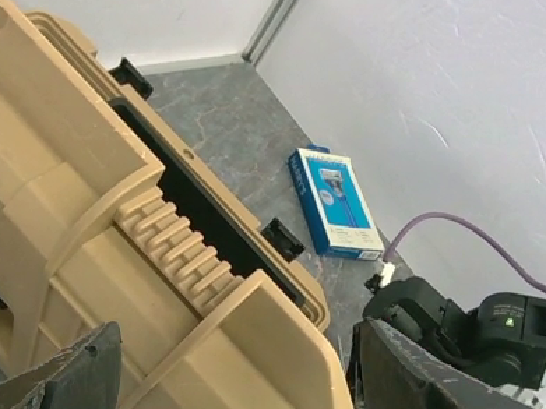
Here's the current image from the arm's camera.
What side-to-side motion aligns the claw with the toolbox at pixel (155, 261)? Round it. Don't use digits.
Three centimetres left
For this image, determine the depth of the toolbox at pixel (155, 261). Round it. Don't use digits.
Twenty centimetres
